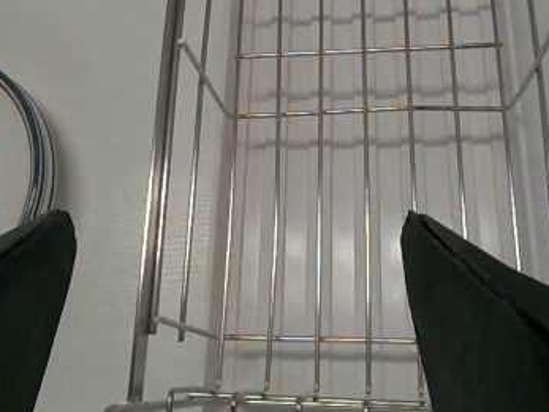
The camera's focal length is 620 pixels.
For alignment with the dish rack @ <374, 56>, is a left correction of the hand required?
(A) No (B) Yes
A
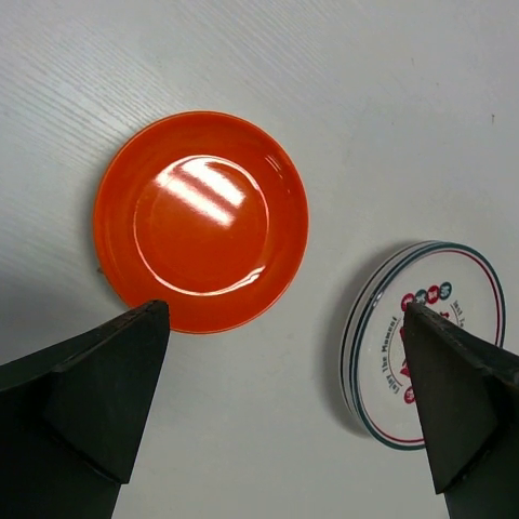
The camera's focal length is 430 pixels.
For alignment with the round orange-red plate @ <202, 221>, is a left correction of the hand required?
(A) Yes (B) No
A
